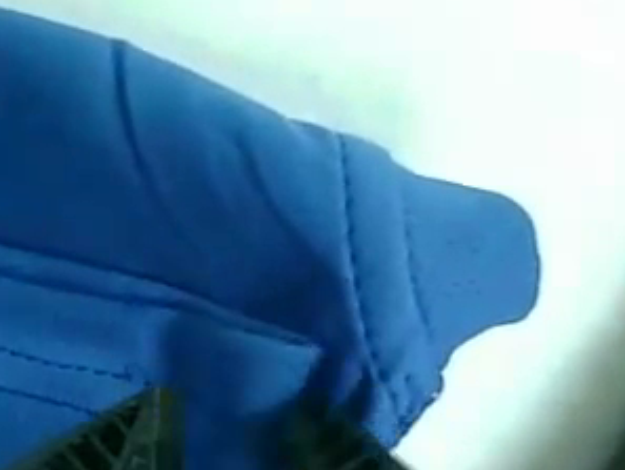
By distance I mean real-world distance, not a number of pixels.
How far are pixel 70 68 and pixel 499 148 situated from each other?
0.215 ft

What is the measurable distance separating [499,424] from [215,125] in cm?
6.9

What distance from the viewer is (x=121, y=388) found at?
13.8 cm

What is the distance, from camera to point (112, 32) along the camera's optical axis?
141 mm

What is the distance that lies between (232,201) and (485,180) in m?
0.043

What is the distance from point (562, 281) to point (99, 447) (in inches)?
3.09

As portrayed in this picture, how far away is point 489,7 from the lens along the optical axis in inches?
5.74

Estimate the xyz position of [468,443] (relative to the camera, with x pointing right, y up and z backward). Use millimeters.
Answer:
(25, -34, -156)

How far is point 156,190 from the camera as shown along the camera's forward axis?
0.430ft

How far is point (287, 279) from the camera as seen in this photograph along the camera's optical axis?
0.132 m

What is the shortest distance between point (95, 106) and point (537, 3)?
67 millimetres

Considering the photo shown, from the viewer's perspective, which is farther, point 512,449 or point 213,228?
point 512,449

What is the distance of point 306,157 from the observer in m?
0.128

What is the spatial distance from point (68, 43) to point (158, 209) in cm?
2.5

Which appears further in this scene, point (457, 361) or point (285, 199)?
point (457, 361)

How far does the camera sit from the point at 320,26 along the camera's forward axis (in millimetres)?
144

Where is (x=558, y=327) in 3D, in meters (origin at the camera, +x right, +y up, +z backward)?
(0.039, -0.015, -0.155)

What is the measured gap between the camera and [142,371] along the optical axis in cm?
13.8

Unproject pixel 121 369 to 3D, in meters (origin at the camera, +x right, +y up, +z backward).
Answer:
(-0.028, -0.020, -0.138)

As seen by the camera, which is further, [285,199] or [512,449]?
[512,449]

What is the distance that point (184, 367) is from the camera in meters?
0.137
